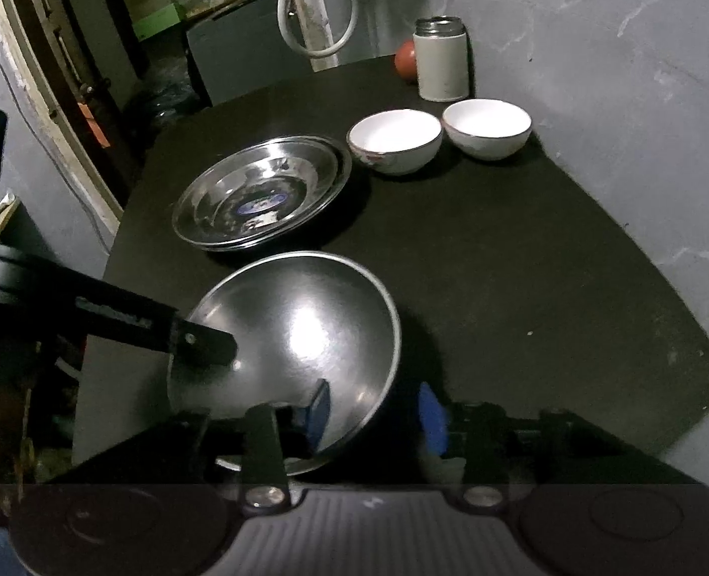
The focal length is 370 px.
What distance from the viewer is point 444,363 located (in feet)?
0.696

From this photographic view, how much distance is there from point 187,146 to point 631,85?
571mm

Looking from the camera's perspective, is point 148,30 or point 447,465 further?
point 148,30

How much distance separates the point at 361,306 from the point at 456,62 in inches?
14.48

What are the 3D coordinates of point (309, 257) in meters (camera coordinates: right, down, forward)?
(-0.024, -0.016, 0.200)

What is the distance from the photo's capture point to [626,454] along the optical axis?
5.7 centimetres

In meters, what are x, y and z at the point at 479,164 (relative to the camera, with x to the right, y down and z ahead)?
(0.118, -0.119, 0.327)

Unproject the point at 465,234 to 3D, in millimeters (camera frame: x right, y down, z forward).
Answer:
(84, -41, 272)

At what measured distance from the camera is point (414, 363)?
217 mm

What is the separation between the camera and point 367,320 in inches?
7.22

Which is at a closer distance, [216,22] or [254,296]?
[254,296]

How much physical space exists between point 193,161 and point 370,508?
51.6 cm

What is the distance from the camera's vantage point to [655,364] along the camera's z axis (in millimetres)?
173

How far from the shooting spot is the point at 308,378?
18.9 cm

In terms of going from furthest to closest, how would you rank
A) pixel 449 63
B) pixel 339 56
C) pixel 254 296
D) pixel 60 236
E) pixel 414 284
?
pixel 60 236 > pixel 339 56 > pixel 449 63 > pixel 414 284 > pixel 254 296

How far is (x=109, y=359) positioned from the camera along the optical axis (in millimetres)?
269

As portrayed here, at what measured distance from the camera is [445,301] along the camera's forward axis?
239 mm

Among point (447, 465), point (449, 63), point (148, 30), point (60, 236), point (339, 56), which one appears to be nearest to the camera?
point (447, 465)

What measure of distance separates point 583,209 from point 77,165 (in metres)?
1.138

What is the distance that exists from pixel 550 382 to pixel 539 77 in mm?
284

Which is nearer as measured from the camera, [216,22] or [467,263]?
[467,263]

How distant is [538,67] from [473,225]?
18.4cm

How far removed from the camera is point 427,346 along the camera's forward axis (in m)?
0.222
